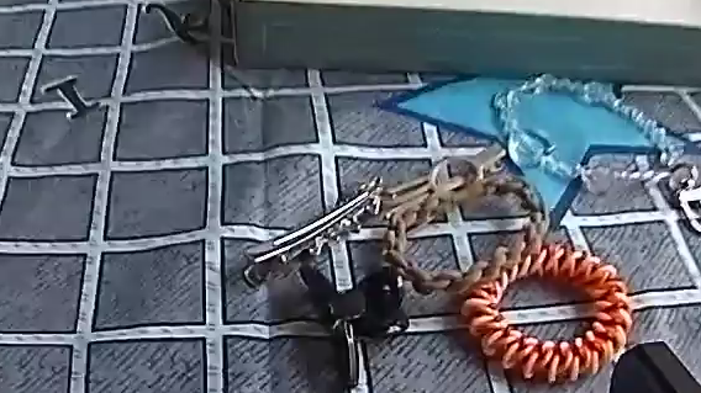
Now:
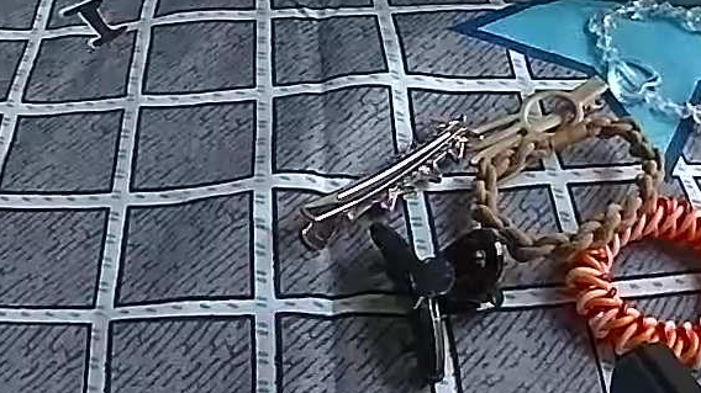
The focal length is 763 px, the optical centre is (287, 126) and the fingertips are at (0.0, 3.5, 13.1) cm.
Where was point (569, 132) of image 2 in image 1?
[470, 190]
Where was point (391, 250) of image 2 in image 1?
[317, 287]
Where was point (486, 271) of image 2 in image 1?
[391, 301]
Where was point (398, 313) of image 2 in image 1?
[322, 336]
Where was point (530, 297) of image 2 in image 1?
[431, 323]
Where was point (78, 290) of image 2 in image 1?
[61, 318]
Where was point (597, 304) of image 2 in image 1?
[486, 328]
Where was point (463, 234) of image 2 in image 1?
[374, 272]
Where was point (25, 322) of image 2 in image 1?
[18, 344]
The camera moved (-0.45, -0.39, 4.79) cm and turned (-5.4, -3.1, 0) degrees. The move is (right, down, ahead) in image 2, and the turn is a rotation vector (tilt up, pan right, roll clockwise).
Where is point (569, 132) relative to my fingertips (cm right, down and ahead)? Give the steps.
In image 1: (470, 190)
Lens distortion: too large to triangulate
Estimated depth ≈ 21.3 cm
Right of the camera ≈ 8.3 cm
Down from the camera ≈ 0.2 cm
Offset = (right, down, depth) - fingertips = (8.3, 0.2, 21.3) - (0.0, 3.5, 13.1) = (8.3, -3.3, 8.2) cm
Is that point where the fingertips would close? no
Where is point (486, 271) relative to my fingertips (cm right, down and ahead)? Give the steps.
In image 1: (391, 301)
Lens distortion: too large to triangulate
Estimated depth ≈ 17.7 cm
Right of the camera ≈ 4.8 cm
Down from the camera ≈ 3.5 cm
Offset = (right, down, depth) - fingertips = (4.8, 3.5, 17.7) - (0.0, 3.5, 13.1) = (4.8, 0.0, 4.6) cm
Is that point where the fingertips would close? no
